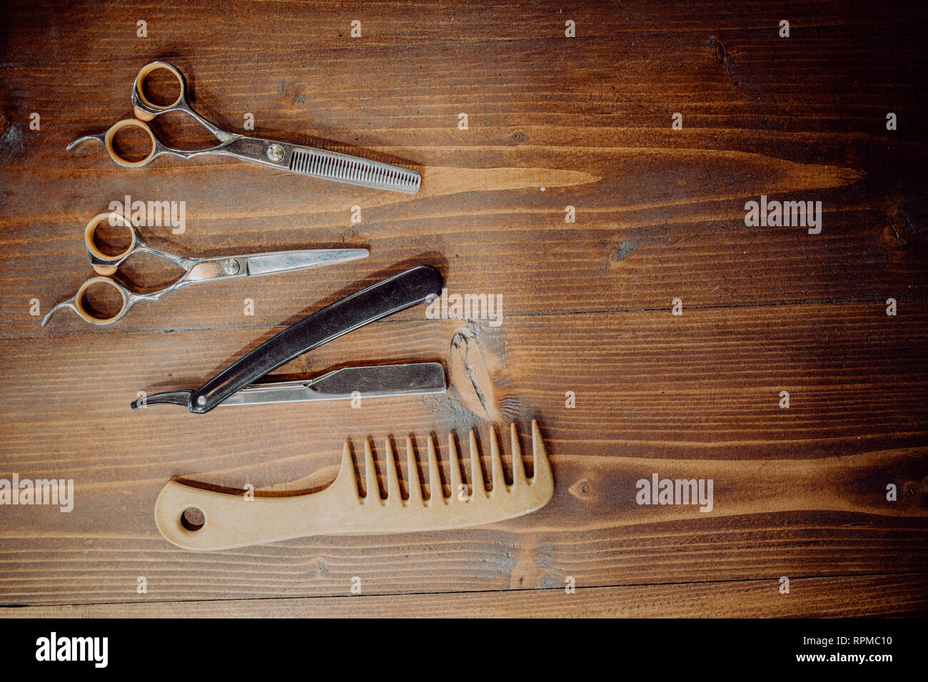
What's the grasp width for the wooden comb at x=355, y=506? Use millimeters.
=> around 45 mm
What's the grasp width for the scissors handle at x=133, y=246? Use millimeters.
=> around 27 mm
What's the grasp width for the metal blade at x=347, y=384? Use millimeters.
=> around 15 mm
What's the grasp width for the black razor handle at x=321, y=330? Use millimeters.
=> around 15 mm
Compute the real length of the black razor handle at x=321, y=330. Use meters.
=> around 0.135 m
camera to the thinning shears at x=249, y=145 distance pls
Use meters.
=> around 0.416 m
